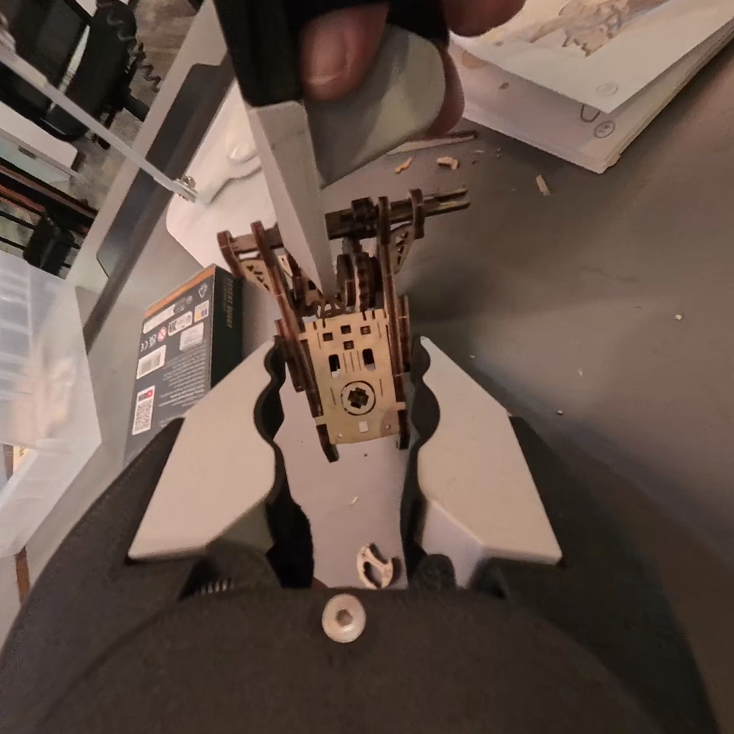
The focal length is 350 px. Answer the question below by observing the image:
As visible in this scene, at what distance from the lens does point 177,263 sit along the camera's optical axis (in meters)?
0.311

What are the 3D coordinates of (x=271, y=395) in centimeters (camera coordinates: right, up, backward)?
(-2.8, -0.8, -10.0)

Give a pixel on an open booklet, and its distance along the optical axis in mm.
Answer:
[584, 71], 138 mm

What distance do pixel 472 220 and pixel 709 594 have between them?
6.24 inches

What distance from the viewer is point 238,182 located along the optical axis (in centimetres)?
28.2

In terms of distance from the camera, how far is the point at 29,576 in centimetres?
32.4

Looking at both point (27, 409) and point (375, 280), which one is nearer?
point (375, 280)

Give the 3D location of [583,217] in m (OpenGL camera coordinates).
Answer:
(0.086, 0.060, -0.148)

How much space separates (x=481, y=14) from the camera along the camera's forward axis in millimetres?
110

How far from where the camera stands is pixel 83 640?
0.047 m

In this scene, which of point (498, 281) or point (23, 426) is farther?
point (23, 426)

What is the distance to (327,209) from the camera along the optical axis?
0.226 metres

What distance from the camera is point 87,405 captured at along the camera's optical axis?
326mm

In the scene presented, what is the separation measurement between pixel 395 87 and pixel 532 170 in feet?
0.288

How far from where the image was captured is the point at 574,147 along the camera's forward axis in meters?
0.151

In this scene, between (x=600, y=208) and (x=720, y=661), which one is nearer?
(x=720, y=661)

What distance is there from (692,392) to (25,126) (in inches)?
165.09

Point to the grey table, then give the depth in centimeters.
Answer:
(584, 319), 13.8 centimeters

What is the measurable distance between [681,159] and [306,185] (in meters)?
0.136
